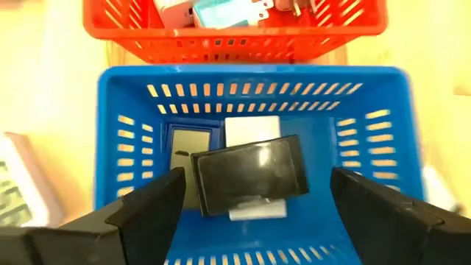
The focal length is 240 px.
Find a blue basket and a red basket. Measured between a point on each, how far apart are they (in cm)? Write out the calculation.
Blue basket: pixel (341, 105), depth ≈ 16.1 cm
Red basket: pixel (129, 18), depth ≈ 14.3 cm
Offset across the image ≈ 14.5 cm
Depth offset = 16.1 − 14.3 = 1.8 cm
Distance = √(offset across the image² + depth offset²) = √(14.5² + 1.8²) = 14.6 cm
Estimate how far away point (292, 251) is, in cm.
15.3
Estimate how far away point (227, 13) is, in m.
0.146
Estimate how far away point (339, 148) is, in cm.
17.3
